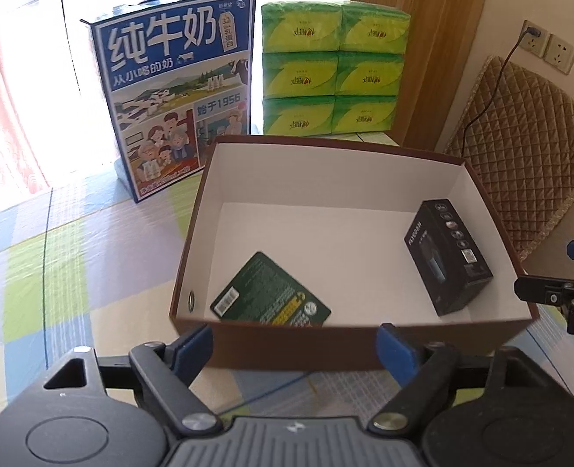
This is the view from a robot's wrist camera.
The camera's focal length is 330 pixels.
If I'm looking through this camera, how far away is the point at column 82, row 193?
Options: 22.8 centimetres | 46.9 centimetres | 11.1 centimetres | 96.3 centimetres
46.9 centimetres
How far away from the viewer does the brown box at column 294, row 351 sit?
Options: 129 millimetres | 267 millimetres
267 millimetres
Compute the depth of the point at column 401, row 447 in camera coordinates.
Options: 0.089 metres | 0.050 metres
0.050 metres
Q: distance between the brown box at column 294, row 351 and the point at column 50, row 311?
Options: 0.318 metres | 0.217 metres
0.318 metres
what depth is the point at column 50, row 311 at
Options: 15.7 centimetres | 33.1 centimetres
33.1 centimetres
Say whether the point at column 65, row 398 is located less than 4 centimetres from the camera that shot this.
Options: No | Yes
No
